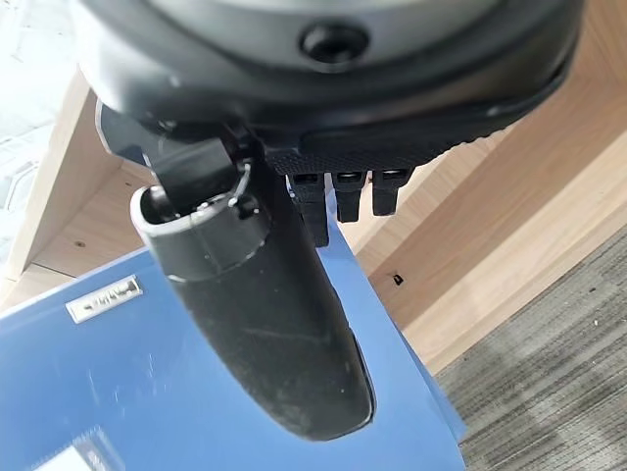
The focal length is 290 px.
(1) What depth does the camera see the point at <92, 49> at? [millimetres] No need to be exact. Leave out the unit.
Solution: 46
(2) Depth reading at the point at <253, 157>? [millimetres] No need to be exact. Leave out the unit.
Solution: 63
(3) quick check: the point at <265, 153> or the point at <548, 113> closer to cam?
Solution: point at <265, 153>
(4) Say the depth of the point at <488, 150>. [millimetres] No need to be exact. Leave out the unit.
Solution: 726
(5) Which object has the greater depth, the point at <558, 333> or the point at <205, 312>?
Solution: point at <558, 333>
